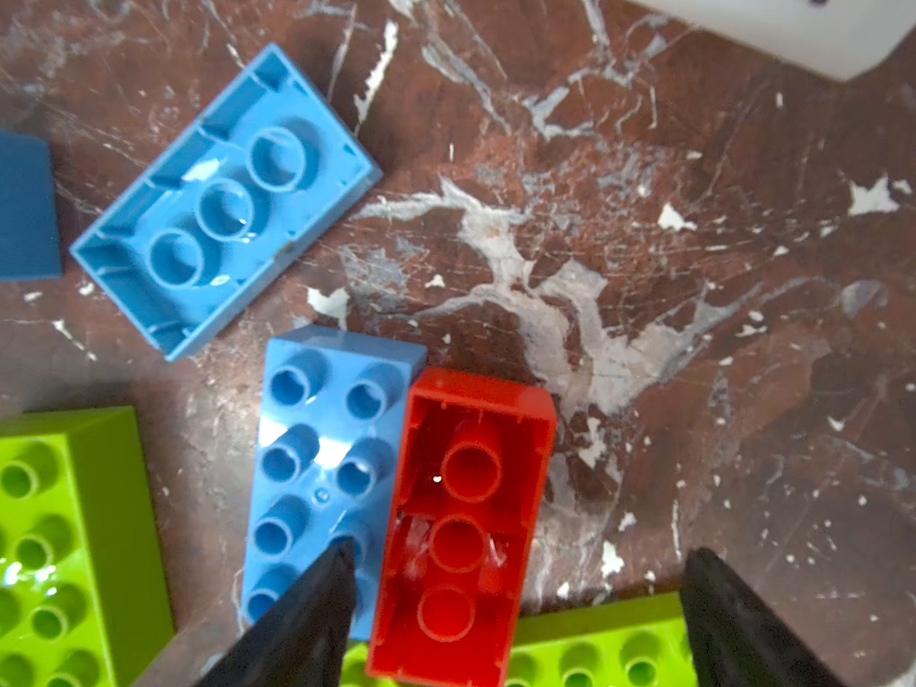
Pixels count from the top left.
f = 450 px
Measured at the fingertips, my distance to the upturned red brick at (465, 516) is 1.3 cm.
